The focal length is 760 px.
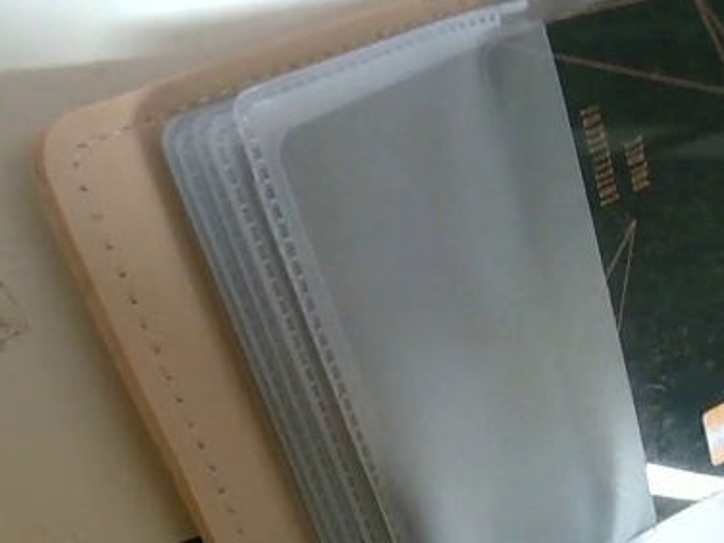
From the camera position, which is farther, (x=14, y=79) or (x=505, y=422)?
(x=505, y=422)

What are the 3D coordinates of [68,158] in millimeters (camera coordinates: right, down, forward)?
(-30, -11, 79)

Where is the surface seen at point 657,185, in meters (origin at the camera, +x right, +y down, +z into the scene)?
(0.046, -0.013, 0.120)

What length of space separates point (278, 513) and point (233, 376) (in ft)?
0.059

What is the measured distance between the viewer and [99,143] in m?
0.081

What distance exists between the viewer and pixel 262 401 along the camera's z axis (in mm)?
90

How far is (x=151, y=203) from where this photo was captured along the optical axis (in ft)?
0.277

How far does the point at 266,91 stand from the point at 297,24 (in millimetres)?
20

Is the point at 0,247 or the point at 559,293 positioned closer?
the point at 0,247

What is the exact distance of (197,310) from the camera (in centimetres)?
8.7

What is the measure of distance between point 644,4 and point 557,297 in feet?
0.147

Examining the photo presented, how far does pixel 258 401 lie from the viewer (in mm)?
90

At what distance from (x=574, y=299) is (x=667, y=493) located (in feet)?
0.147

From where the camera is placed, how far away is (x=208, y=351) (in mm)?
88

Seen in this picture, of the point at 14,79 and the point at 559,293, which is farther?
the point at 559,293

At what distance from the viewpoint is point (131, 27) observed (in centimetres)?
8.4

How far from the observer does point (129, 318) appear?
3.26 inches

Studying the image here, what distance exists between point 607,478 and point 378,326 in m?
0.056

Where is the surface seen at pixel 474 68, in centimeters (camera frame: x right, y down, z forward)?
(1.4, -2.6, 9.9)

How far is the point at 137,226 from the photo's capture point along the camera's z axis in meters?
0.083
